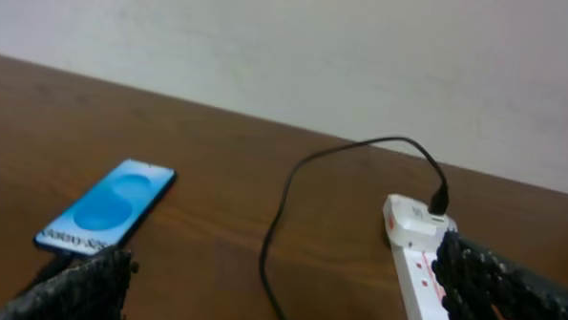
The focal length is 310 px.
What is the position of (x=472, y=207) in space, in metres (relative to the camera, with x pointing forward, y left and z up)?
(0.502, -0.299, -0.076)

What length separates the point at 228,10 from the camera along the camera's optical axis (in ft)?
1.796

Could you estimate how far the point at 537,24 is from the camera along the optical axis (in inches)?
19.64

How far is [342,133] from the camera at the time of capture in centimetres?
62.9

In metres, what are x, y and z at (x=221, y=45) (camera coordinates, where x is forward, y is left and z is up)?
(0.579, 0.118, 0.217)

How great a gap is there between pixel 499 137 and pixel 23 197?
29.23 inches

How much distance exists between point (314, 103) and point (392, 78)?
0.487 ft

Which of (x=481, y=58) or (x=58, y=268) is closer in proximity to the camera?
(x=58, y=268)

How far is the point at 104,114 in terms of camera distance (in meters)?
0.527

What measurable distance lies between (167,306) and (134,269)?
0.046m

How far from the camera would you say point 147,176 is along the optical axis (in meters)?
0.390

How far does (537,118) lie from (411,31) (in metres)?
0.281

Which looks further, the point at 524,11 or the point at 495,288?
the point at 524,11

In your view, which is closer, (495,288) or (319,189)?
(495,288)

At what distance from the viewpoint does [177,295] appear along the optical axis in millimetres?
271

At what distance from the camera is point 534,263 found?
0.411 meters

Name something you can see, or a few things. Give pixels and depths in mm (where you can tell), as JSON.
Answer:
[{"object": "pale wall", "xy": [352, 52], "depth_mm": 553}, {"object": "socket", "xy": [419, 263], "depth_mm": 330}, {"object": "cable", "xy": [282, 207]}, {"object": "phone", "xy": [109, 206], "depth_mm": 332}]

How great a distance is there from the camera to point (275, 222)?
375mm
